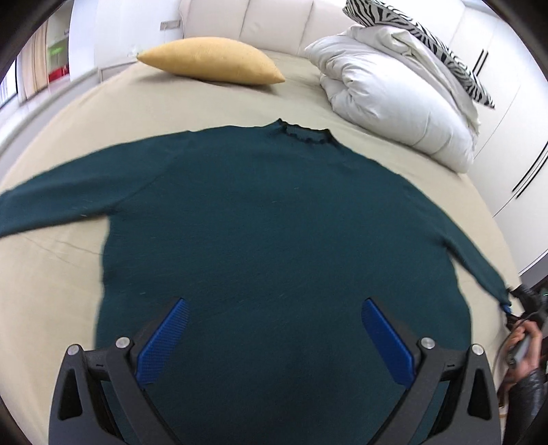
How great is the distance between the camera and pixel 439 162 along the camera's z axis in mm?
527

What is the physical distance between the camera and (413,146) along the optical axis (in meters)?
0.474

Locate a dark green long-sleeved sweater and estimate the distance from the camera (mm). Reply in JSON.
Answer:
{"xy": [274, 219], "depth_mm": 208}

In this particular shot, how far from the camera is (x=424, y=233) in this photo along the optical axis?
0.857ft

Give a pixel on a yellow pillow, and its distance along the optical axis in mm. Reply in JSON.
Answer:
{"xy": [212, 64], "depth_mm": 377}

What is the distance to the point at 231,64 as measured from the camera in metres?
0.383

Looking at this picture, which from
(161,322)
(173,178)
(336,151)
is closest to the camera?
(161,322)

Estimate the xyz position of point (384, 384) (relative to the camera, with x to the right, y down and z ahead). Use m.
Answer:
(0.100, 0.138, 0.136)

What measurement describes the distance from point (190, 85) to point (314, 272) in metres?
0.506

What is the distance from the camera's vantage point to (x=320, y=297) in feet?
0.571

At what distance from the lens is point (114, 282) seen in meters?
0.131

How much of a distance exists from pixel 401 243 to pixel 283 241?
0.162 metres

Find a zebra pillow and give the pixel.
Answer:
(421, 38)

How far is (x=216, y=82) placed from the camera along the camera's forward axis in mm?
433

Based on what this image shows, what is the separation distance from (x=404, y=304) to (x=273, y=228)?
168 millimetres

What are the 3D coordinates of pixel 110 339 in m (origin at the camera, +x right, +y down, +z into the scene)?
(-0.125, 0.080, 0.106)

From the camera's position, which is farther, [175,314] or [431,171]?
[431,171]

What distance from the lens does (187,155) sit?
0.757 ft

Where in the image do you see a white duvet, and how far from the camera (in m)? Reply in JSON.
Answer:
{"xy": [394, 103], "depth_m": 0.359}

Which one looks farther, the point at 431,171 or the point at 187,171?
the point at 431,171

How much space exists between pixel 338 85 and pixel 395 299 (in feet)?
2.055
